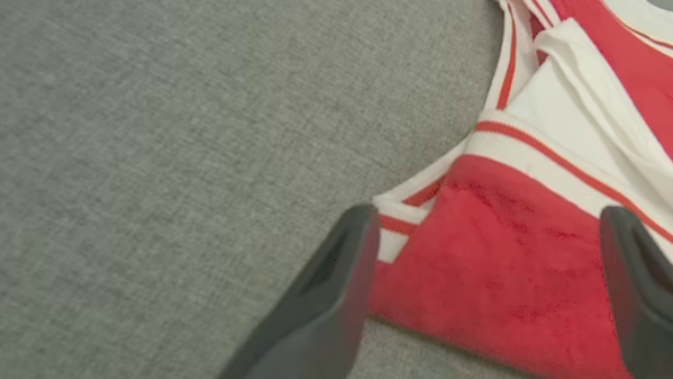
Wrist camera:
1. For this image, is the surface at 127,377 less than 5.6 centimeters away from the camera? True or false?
False
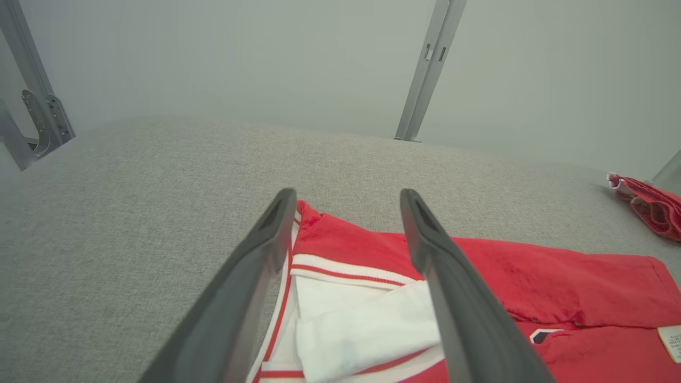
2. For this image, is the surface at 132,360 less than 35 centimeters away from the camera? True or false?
True
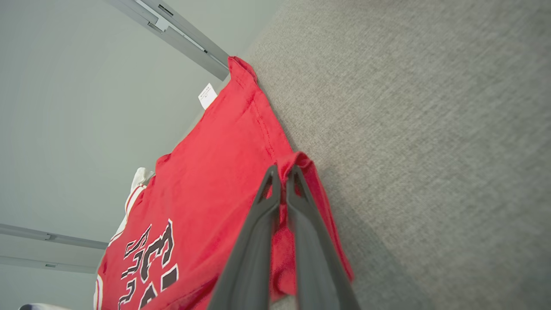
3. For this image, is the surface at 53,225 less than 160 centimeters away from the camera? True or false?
True
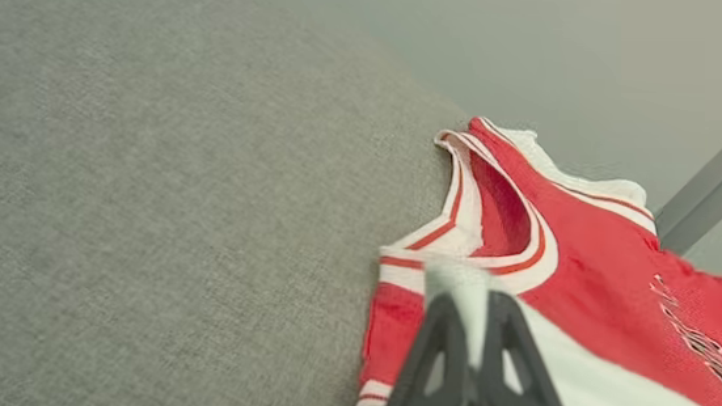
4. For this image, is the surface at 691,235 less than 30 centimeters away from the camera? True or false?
False
